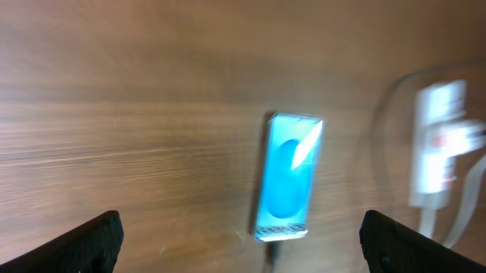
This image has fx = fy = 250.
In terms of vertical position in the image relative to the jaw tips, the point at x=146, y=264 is further down.
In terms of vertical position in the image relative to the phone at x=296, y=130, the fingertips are further down.
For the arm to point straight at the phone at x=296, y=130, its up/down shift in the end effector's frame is 4 cm down.
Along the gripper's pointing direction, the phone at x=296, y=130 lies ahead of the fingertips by 18 cm.
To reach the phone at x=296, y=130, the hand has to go right.
